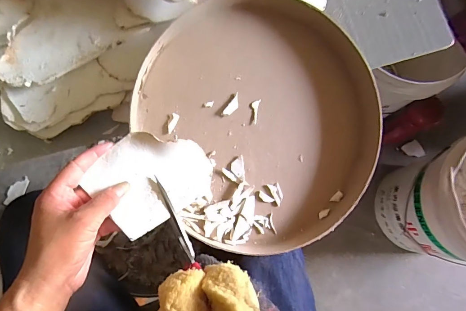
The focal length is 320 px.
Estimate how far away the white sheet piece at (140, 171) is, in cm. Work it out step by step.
Edges: (109, 215), (205, 154)
Real span ~ 11.8 cm
Span in pixels = sqrt((205 - 109)**2 + (215 - 154)**2) = 114 px
Depth = focal length * real span / span in pixels = 320 * 11.8 / 114 = 33.1 cm
